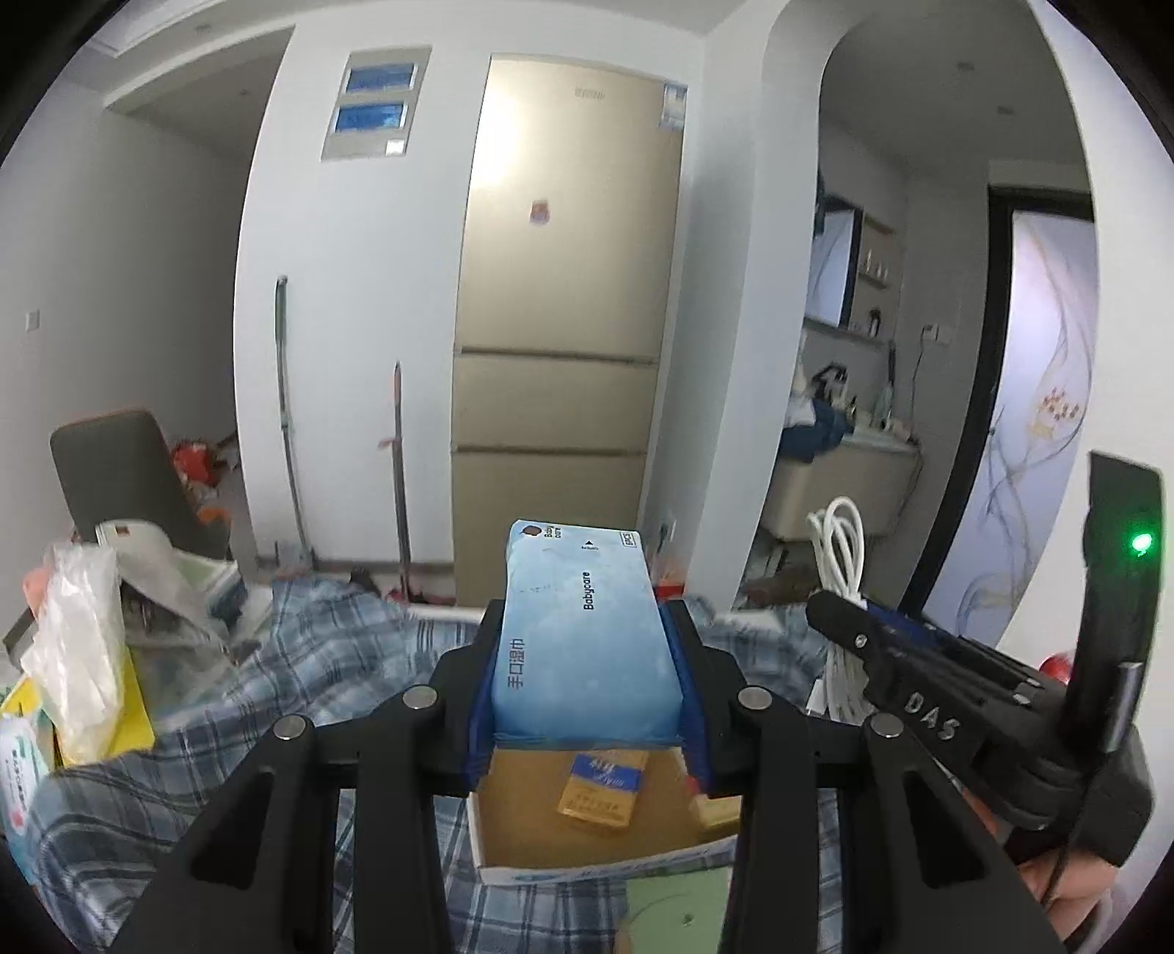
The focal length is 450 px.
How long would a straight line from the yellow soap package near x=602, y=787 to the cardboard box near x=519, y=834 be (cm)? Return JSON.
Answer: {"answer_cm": 7.3}
